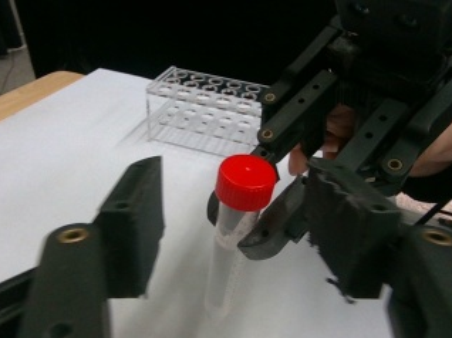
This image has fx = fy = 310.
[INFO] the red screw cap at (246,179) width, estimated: 2 cm
